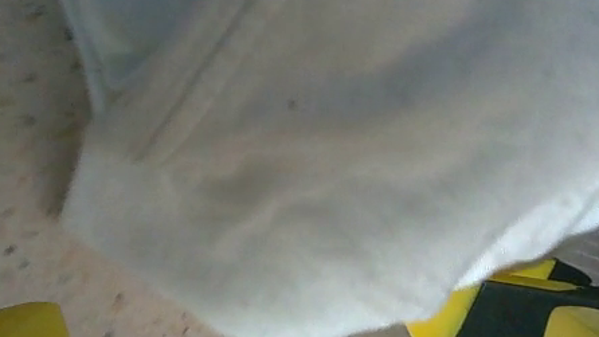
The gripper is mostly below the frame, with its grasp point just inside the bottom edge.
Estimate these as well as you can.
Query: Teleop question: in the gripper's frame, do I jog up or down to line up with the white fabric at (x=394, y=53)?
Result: up
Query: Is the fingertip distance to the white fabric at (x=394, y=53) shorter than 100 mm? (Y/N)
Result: Y
